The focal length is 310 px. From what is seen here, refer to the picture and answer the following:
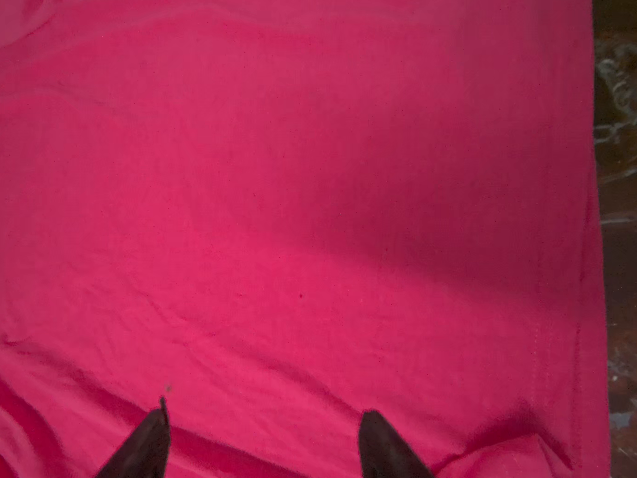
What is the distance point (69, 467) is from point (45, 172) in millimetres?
236

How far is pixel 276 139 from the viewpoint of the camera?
23.3 cm

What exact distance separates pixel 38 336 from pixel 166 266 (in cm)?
13.4

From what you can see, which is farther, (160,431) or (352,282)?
(352,282)

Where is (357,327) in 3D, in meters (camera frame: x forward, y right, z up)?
(0.218, 0.024, -0.056)

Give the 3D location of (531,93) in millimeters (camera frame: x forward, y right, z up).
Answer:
(227, 131, 86)

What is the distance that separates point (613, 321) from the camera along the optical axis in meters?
0.213

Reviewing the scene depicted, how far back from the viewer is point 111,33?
0.250 meters

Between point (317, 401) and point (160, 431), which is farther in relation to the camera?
point (317, 401)

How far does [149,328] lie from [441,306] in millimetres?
211

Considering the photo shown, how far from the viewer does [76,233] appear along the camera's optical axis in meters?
0.234

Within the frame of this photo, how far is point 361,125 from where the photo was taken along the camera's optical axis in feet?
0.757

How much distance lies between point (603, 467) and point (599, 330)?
7.1cm

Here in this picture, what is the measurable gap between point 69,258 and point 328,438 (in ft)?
0.807

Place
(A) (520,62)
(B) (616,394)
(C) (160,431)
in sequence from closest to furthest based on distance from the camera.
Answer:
(C) (160,431) → (B) (616,394) → (A) (520,62)

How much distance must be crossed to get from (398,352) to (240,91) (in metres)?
0.211

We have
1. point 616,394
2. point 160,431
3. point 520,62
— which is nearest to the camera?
point 160,431

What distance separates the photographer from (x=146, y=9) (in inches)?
9.87

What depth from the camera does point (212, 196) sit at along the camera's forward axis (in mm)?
231

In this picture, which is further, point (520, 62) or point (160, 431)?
point (520, 62)

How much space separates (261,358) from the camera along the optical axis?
0.218 m

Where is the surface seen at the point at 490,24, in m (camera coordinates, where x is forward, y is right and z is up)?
(0.233, 0.110, 0.133)

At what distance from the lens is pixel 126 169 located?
0.778ft
